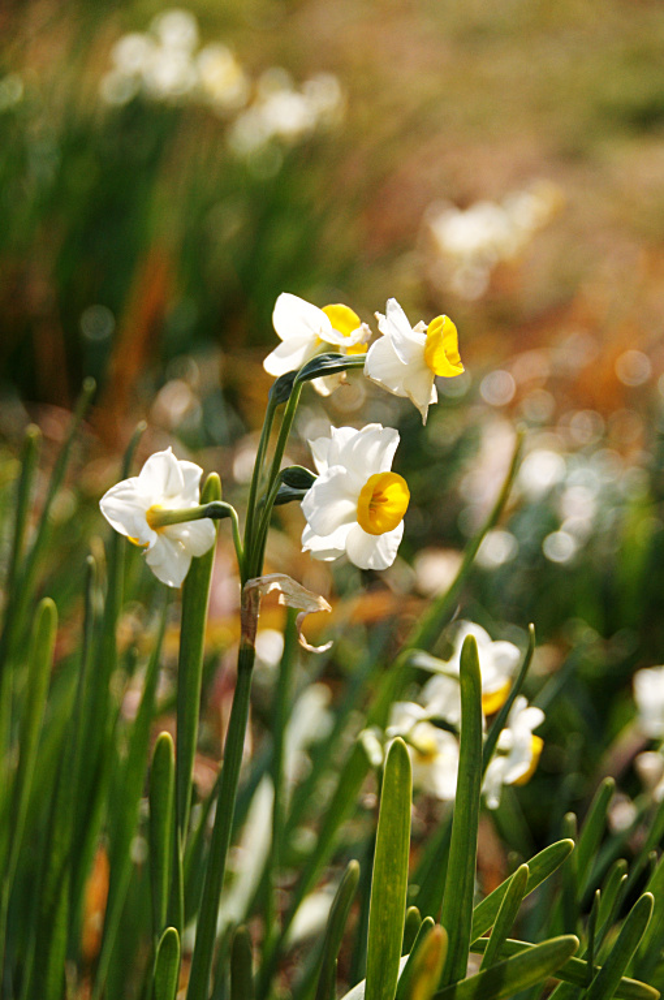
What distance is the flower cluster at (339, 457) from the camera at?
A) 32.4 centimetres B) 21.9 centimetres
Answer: A
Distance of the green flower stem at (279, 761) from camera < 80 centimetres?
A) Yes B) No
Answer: A
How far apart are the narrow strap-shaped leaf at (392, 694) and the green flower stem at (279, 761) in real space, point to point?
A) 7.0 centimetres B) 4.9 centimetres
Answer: B
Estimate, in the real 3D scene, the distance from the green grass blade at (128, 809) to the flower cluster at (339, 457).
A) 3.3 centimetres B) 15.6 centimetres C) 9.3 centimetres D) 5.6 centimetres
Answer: B
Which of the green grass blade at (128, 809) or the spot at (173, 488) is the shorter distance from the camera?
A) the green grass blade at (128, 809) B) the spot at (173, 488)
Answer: B
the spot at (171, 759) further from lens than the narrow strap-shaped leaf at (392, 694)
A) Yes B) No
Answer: B
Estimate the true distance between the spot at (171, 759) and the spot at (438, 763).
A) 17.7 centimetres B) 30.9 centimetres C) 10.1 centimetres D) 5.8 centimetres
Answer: C
